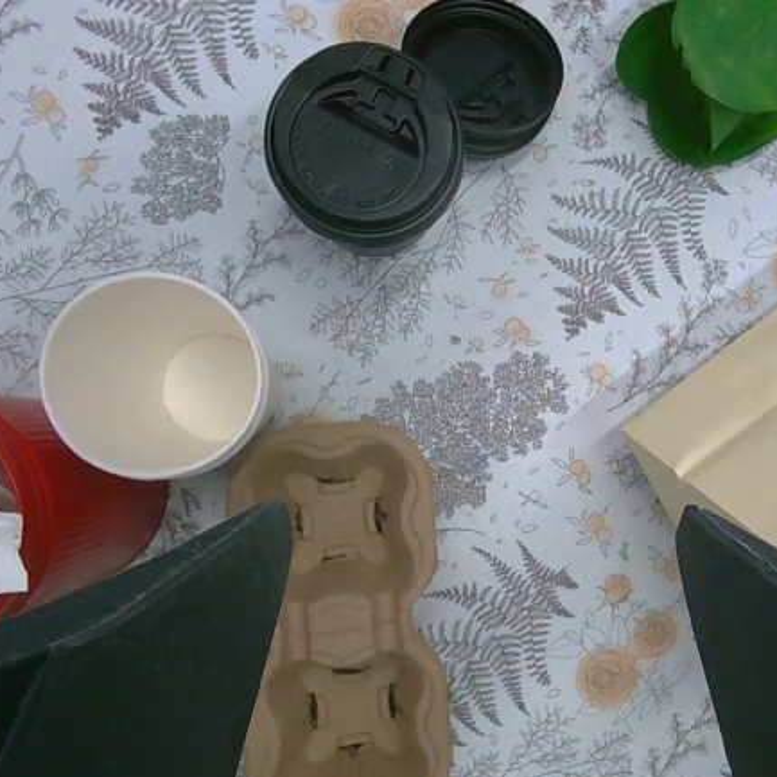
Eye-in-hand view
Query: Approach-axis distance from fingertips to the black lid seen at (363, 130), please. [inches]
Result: 8.7 inches in the pointing direction.
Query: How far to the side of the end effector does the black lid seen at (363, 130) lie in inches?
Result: About 2.2 inches left, I think.
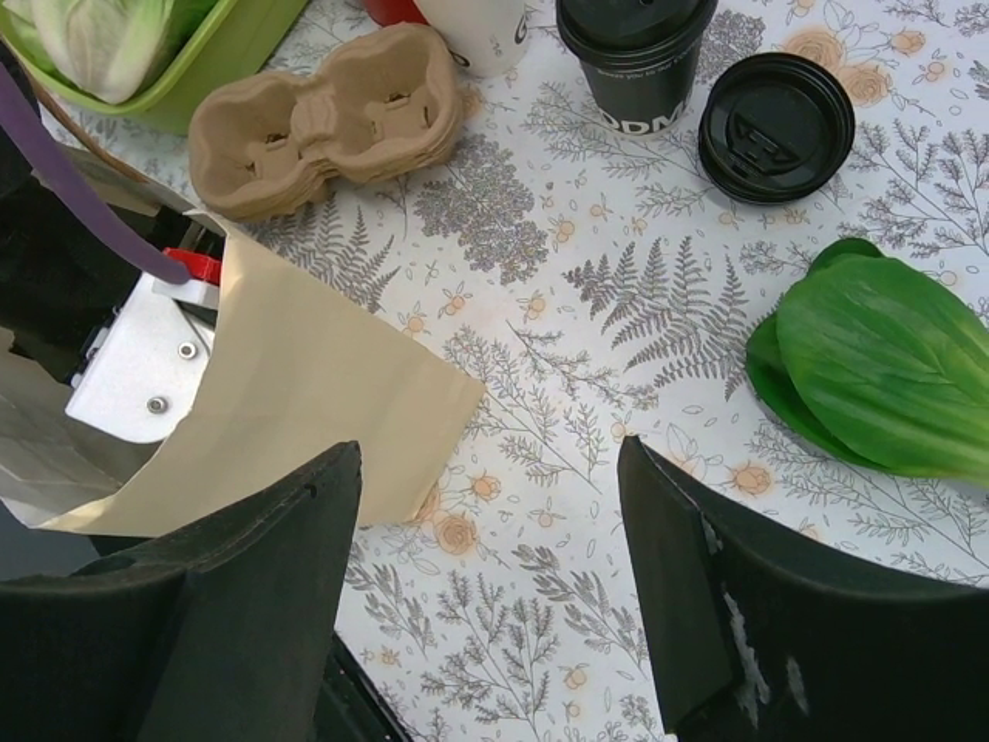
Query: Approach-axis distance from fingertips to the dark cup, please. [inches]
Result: 10.6 inches in the pointing direction.
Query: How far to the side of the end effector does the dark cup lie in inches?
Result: About 3.1 inches right, I think.
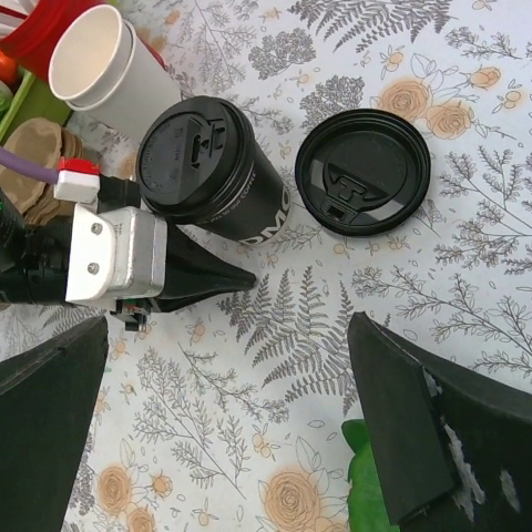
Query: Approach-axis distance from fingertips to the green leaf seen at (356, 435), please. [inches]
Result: 0.4 inches in the pointing direction.
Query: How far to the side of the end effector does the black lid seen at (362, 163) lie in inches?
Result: About 3.8 inches right, I think.
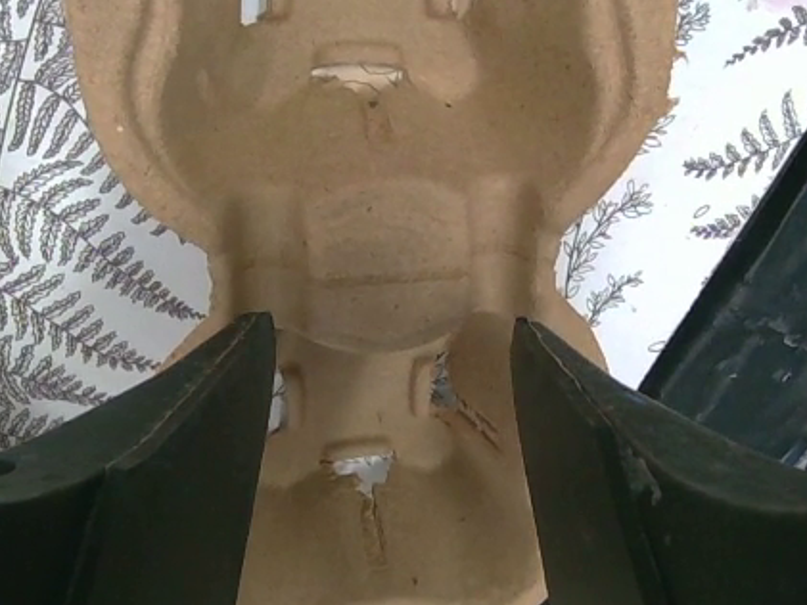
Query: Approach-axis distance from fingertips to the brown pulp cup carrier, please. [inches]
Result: 1.1 inches in the pointing direction.
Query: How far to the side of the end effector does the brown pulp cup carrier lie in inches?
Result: About 0.1 inches left, I think.
